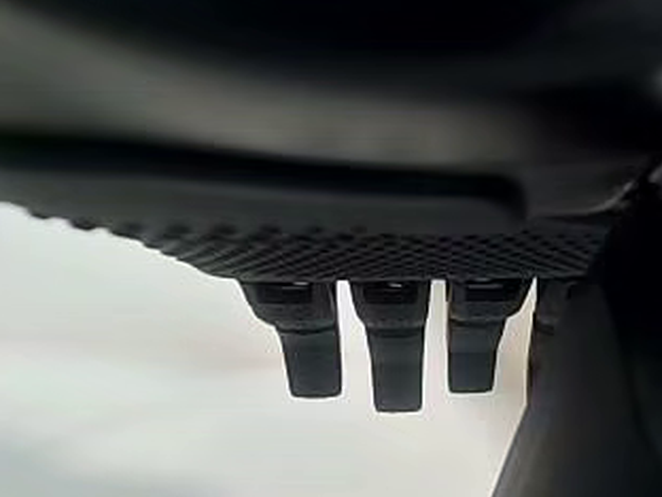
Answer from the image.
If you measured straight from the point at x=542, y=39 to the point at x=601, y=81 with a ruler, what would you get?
~0.7 cm.

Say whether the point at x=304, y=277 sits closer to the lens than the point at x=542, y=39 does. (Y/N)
N.

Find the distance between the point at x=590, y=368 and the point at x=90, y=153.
~5.4 cm.

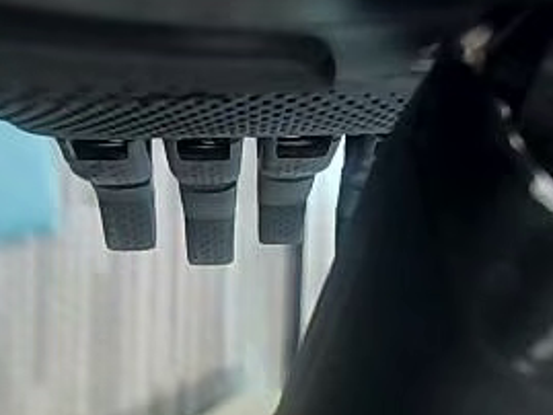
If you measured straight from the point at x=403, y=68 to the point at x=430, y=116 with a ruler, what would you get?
~1.2 cm.

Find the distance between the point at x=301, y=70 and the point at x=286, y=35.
~0.8 cm.

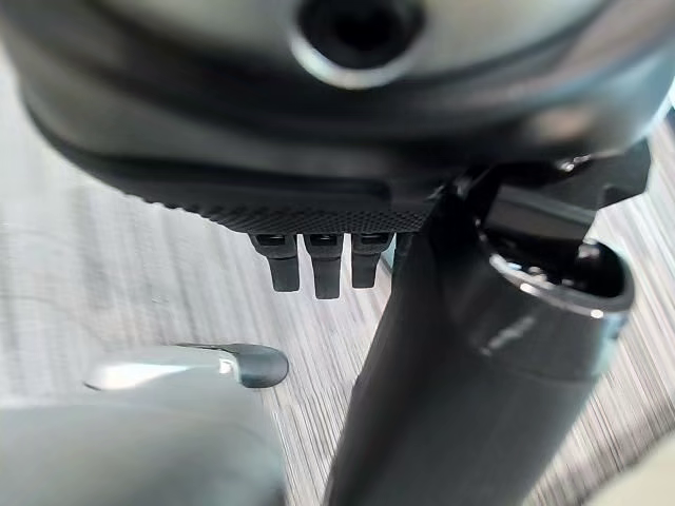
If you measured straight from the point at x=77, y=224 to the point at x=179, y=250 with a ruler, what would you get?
~18.0 cm.

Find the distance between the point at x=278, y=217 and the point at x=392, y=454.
~6.6 cm.

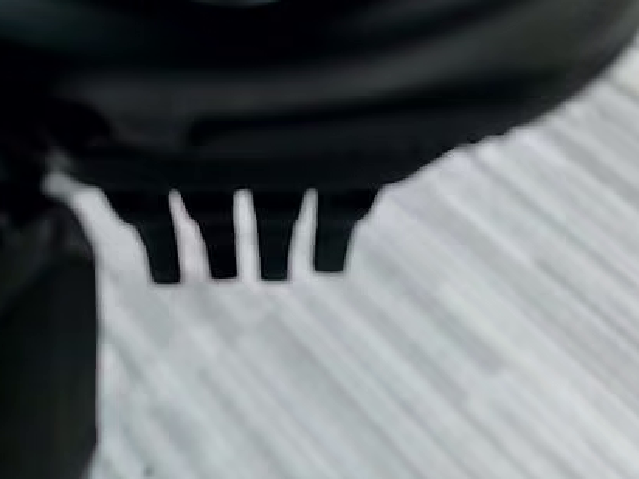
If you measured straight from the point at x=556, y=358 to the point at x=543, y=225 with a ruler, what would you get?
~20.6 cm.

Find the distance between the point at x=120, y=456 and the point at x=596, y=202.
~78.2 cm.

